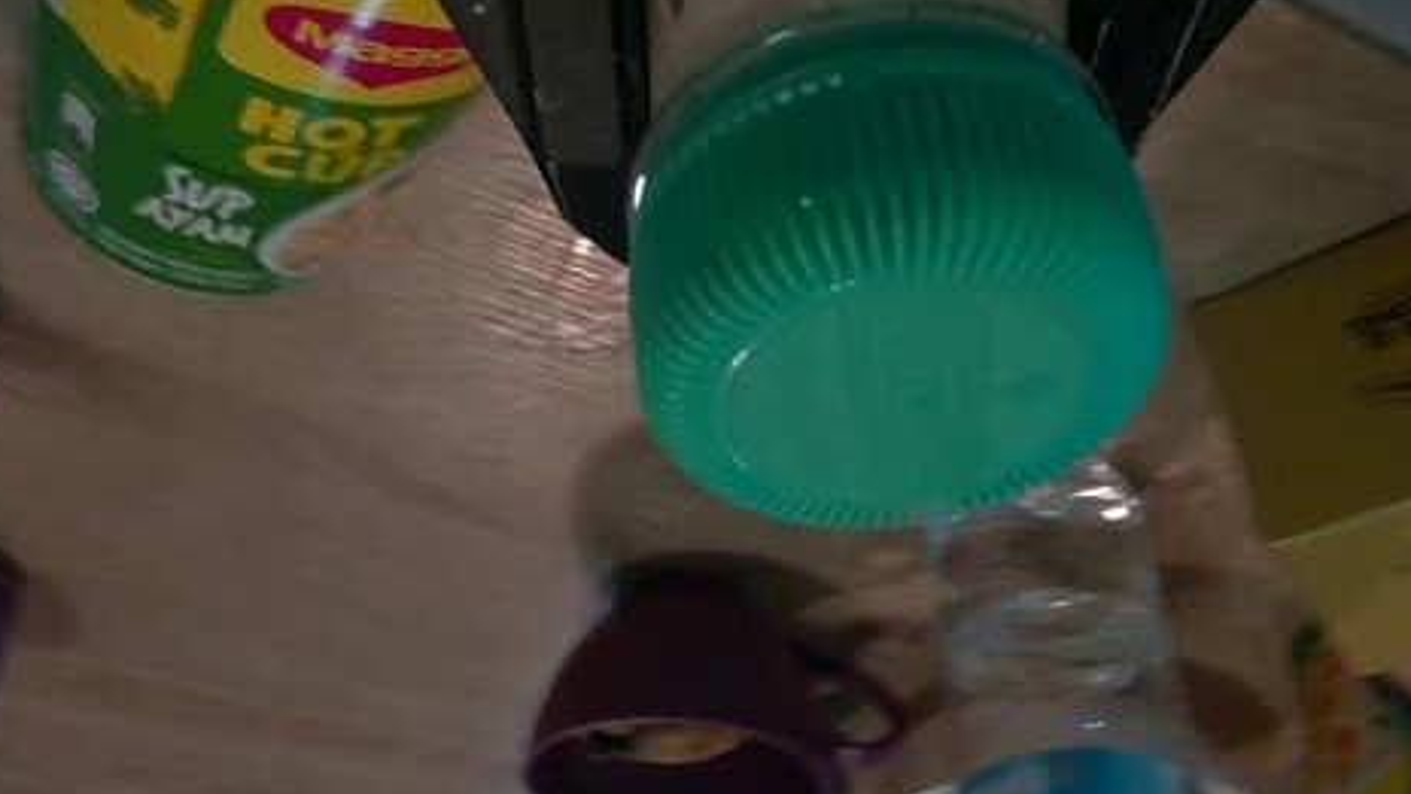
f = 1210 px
How wide is the green cap from the gripper's point of view?
0.029 m.

